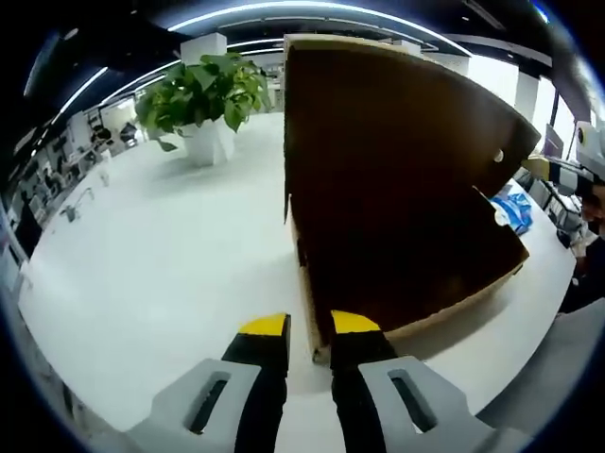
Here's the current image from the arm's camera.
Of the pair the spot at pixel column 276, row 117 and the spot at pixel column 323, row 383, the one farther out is the spot at pixel column 276, row 117.
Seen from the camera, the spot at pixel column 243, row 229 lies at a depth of 29.8 centimetres.
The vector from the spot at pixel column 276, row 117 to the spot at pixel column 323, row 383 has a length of 96.1 centimetres.
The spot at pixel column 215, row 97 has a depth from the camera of 33.5 centimetres.
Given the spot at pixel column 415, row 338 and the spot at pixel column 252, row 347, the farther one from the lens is the spot at pixel column 415, row 338.
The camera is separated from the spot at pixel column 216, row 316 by 19.6 centimetres.
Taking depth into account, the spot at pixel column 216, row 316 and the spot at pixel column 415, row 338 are 22.8 centimetres apart.
